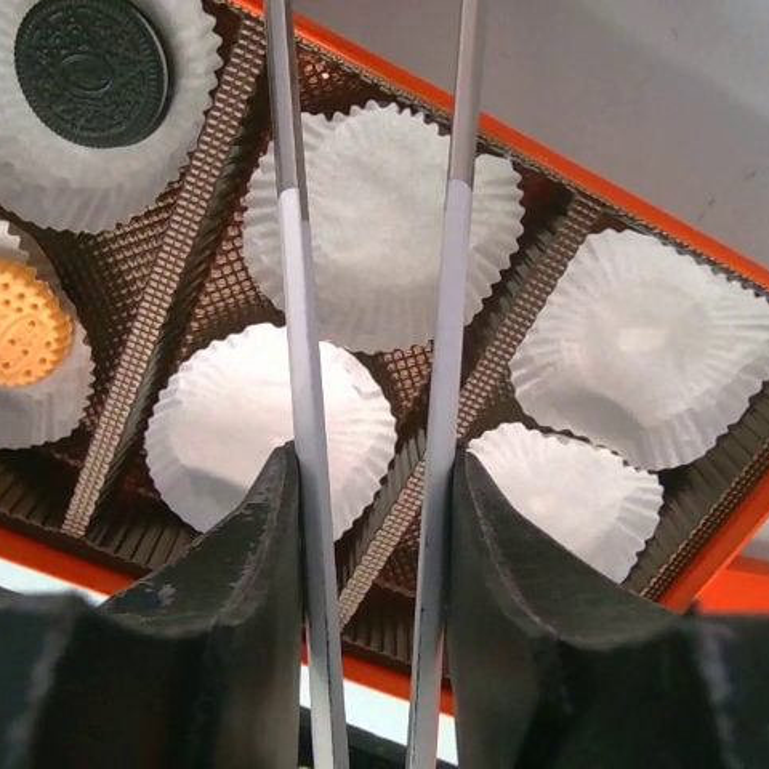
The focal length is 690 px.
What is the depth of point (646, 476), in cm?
26.7
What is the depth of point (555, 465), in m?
0.277
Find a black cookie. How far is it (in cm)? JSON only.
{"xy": [92, 71], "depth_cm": 21.3}
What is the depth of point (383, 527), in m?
0.252
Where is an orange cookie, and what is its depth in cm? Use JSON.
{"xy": [2, 324], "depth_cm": 24.6}
